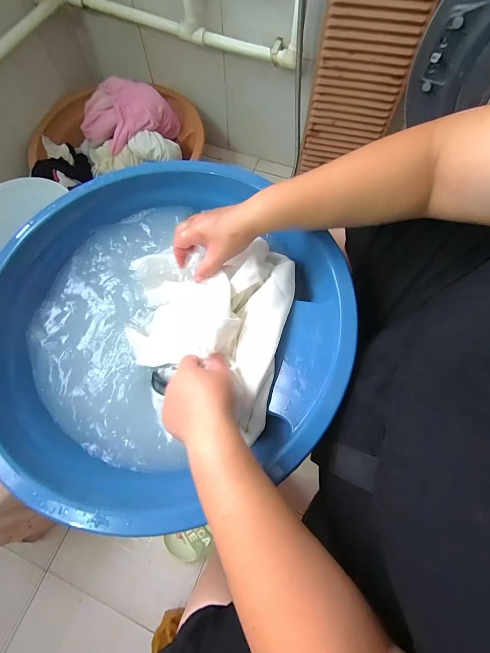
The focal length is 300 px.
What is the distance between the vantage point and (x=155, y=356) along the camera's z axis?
424 mm

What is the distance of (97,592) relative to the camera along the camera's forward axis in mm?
631

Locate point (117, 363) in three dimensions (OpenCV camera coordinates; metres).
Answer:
(-0.181, 0.052, 0.425)

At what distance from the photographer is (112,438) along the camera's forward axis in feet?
1.29

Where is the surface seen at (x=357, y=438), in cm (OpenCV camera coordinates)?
(11.5, 11.4, 30.6)

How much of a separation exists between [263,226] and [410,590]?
346 mm

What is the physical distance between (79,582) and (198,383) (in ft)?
2.15

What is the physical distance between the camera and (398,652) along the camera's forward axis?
0.647 ft

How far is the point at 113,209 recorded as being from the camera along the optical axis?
1.604 ft

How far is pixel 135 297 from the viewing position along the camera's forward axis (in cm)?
46.2

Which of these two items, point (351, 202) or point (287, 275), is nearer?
point (351, 202)

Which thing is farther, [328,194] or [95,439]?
[95,439]

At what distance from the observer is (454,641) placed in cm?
17.1

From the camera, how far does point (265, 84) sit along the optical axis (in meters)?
0.80

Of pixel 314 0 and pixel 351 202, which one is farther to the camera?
pixel 314 0

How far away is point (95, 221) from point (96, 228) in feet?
0.04

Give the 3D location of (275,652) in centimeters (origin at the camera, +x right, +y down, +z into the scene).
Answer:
(1.9, 20.4, 18.8)

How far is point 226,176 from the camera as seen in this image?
1.517 ft

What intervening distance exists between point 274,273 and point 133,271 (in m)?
0.23

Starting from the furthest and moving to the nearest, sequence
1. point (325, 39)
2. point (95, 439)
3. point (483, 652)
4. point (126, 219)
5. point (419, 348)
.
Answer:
point (325, 39) > point (126, 219) > point (95, 439) > point (419, 348) > point (483, 652)

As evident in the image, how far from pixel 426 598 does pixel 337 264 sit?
1.055 feet

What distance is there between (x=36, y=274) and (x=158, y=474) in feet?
1.15

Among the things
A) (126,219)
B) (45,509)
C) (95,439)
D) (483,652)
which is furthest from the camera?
(126,219)
